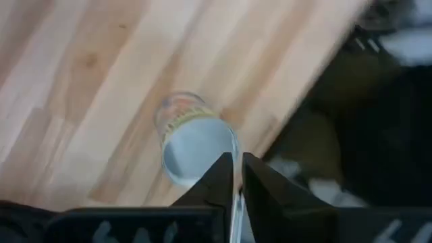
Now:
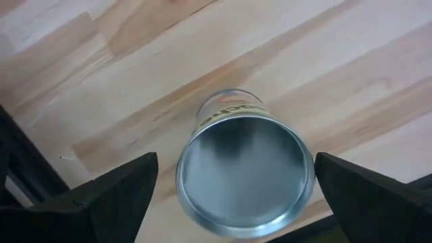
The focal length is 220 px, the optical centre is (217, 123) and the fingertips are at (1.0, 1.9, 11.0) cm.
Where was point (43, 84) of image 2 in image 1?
[38, 170]
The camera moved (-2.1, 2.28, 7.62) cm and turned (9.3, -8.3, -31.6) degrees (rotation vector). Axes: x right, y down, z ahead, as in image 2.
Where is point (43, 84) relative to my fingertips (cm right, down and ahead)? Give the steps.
Same point in image 1: (38, 170)
Lens distortion: small
With the camera's turn undone = (38, 170) rotated by (-9.3, 8.3, 31.6) degrees = (76, 114)
Parallax in x = 76 - 43 = 33 px
Pixels from centre = 76 - 217 = -141 px
Depth = (focal length · move right - pixels from centre · move ahead) / parallax = (220 · (-2.1) - (-141) · 7.62) / 33 = (-462 - (-1074.42)) / 33 = 612.42 / 33 = 18.6 cm
Right of the camera ≈ -15.0 cm
Down from the camera ≈ -3.3 cm
Offset = (right, down, depth) - fingertips = (-15.0, -3.3, 18.6) - (1.0, 1.9, 11.0) = (-16.0, -5.2, 7.6) cm
Between the fingers? no
